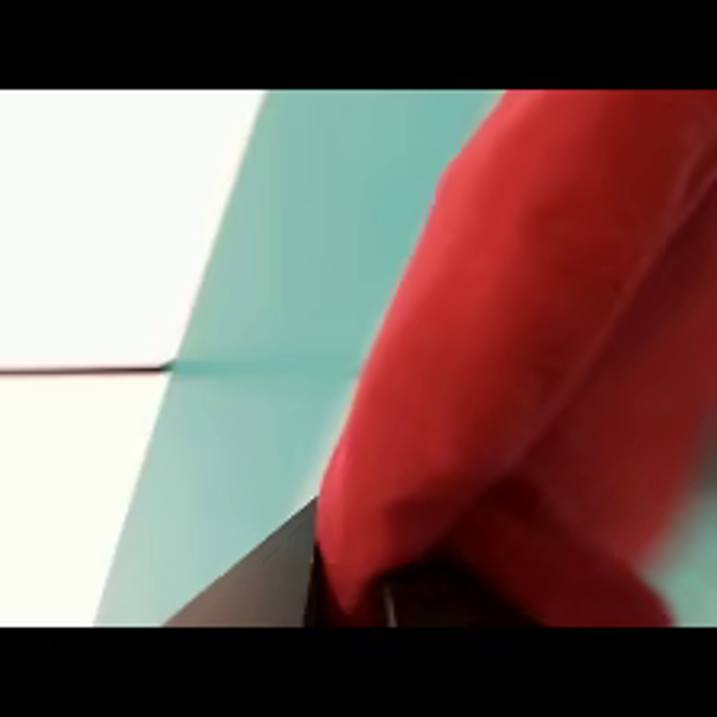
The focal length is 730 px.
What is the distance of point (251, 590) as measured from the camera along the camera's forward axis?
0.120 metres

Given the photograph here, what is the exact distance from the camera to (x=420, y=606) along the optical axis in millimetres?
115

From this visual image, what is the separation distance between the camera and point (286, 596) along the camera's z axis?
12.1cm

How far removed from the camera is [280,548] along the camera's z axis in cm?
13.6

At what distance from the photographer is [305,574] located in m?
0.134
